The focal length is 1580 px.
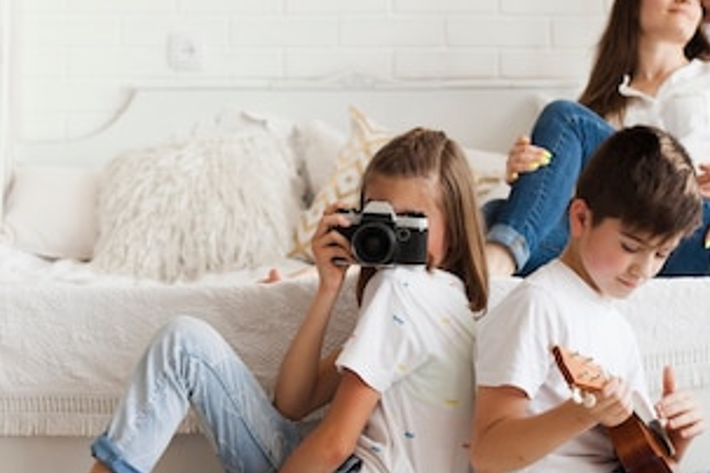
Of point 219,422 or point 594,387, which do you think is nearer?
point 594,387

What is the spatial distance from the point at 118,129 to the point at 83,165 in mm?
123

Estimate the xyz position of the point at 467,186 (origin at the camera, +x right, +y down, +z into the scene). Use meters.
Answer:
(0.17, -0.07, 2.34)

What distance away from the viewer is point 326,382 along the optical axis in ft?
7.79

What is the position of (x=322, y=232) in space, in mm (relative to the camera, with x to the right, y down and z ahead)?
(-48, -5, 2311)

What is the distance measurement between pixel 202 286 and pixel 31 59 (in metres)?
1.71

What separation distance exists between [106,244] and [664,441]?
171 centimetres

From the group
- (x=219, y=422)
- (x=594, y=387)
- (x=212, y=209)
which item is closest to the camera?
(x=594, y=387)

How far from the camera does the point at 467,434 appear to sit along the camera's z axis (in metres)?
2.26

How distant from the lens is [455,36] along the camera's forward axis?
4034mm

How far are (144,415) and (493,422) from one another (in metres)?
0.50

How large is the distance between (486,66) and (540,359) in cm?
204

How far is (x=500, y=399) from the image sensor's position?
2.09 metres

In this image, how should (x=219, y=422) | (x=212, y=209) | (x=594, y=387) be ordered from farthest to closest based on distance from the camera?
(x=212, y=209) → (x=219, y=422) → (x=594, y=387)

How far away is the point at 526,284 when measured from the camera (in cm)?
214

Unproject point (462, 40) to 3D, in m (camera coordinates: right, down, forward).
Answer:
(0.28, -0.50, 4.03)

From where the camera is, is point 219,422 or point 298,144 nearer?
point 219,422

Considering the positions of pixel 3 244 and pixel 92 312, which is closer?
pixel 92 312

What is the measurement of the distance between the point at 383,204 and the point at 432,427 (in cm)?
32

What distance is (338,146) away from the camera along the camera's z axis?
3773 mm

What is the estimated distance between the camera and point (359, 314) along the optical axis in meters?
2.27

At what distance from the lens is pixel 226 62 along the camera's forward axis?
400cm

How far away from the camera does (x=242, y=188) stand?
357 cm
